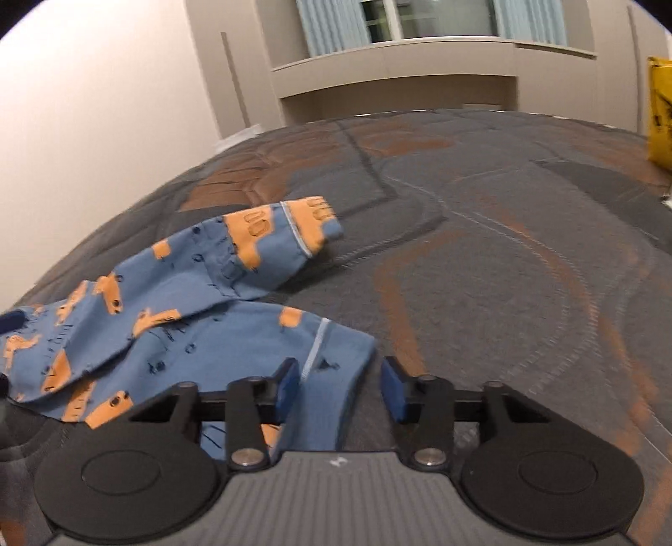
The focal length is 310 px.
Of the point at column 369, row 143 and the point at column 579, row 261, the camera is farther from the point at column 369, row 143.
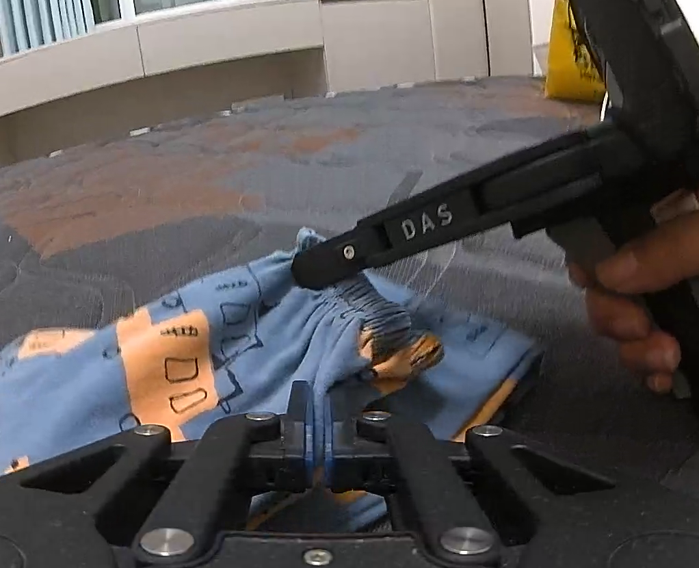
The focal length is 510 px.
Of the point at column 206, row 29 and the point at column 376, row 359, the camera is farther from the point at column 206, row 29.
